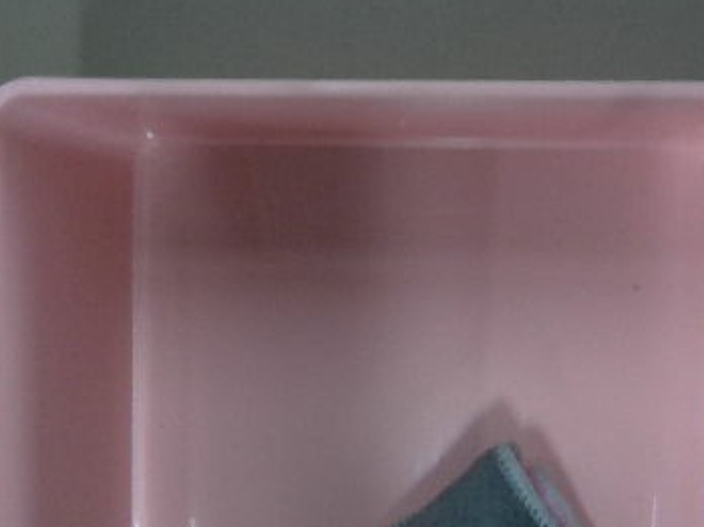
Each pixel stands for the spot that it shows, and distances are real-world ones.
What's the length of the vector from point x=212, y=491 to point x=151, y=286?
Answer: 8.1 cm
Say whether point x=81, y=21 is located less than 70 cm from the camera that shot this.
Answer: yes
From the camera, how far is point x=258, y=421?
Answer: 35.7 cm
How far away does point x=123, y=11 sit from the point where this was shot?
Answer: 35.3 cm
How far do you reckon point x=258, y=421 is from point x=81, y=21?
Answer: 16.6 cm
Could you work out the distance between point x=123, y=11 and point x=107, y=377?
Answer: 13.7 cm
